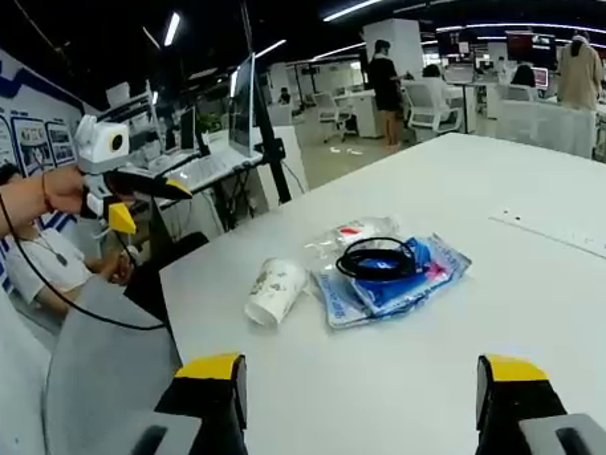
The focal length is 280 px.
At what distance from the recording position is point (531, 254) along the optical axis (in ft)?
1.094

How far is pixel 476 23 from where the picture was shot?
12.104ft

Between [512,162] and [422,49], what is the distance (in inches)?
230.06

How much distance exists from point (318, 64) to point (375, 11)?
1.717 meters

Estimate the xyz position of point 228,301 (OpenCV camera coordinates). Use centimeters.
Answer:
(-12.7, 12.1, 44.6)

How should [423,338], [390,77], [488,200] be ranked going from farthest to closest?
[390,77] → [488,200] → [423,338]

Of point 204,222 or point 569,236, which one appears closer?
point 569,236

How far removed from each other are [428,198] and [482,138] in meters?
0.609

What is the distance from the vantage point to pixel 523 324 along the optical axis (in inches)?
9.62

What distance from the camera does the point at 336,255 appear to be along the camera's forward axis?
43.4 cm

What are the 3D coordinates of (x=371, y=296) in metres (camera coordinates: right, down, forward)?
(0.085, 0.087, 0.337)

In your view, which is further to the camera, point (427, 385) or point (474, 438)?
point (427, 385)

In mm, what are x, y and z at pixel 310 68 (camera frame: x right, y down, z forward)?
(39, -3333, 5220)

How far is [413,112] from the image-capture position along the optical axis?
285.8cm

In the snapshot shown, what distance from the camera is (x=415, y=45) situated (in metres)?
4.548

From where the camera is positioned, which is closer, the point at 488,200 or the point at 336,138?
the point at 488,200

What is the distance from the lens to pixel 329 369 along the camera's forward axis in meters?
0.291

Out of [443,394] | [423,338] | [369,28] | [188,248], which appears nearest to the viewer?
[443,394]

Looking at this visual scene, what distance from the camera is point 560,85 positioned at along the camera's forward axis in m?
1.411

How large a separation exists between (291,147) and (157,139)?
3.155m

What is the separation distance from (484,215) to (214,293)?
53.3 cm

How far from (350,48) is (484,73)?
9.455 ft

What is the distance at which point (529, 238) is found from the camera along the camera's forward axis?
36.5cm
